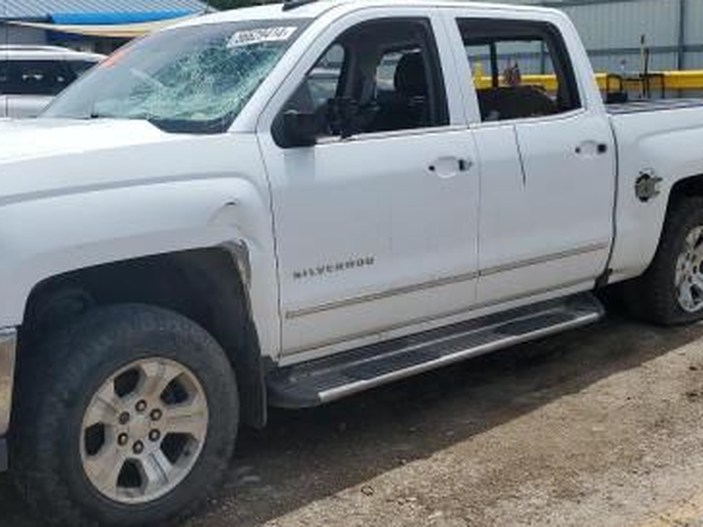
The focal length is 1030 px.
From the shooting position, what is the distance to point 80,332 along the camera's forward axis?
3605mm

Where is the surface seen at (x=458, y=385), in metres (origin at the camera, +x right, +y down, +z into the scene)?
(0.57, 0.65, 5.61)

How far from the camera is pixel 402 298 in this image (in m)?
4.63

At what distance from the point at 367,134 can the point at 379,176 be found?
0.23 m

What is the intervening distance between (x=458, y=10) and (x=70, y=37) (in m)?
25.6

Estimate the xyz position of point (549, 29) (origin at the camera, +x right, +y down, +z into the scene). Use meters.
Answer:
(1.07, -1.27, 5.74)

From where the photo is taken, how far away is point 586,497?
13.8ft

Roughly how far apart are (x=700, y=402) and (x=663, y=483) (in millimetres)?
1058

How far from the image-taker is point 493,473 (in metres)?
4.44

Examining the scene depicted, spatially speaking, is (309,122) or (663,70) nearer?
(309,122)

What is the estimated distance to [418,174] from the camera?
459 cm

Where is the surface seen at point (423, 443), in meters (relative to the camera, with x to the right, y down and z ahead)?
(0.33, 0.83, 4.79)

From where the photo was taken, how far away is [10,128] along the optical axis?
4.25 meters

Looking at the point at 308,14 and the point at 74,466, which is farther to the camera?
the point at 308,14

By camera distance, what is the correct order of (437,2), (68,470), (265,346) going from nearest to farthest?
(68,470), (265,346), (437,2)

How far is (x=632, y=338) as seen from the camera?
6349mm

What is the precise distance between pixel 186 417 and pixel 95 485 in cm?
44

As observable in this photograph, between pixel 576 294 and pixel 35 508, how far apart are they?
3.30 metres

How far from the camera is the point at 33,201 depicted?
11.2 ft

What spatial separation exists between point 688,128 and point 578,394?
187 cm

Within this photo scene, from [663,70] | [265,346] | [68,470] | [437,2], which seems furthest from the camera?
[663,70]

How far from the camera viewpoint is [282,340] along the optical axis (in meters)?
4.22
